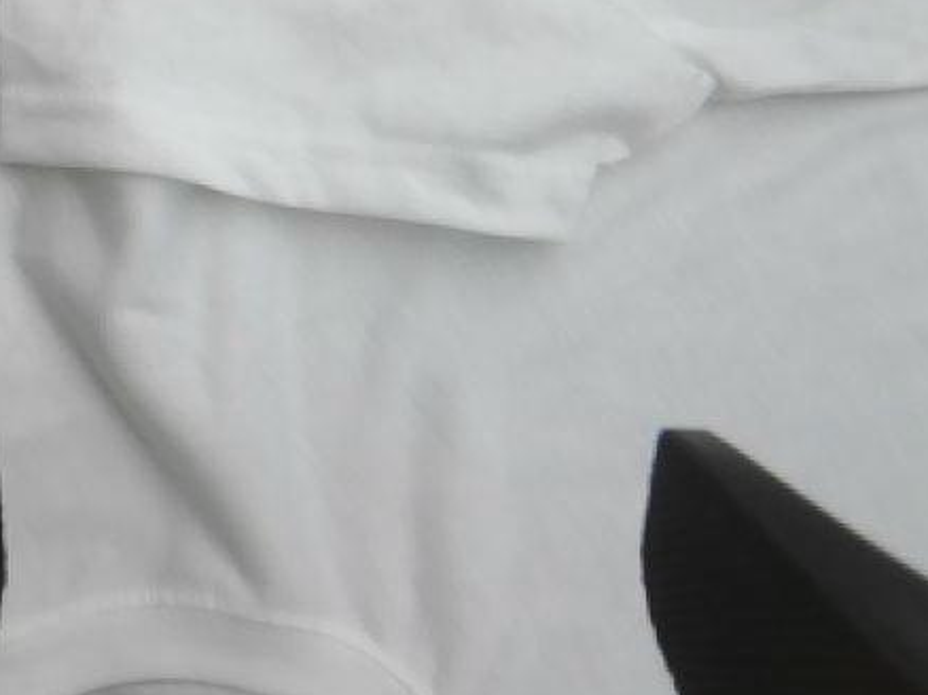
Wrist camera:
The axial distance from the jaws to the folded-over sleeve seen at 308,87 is 207 mm.
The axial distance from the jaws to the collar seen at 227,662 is 126 mm.
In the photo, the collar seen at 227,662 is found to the left of the gripper.
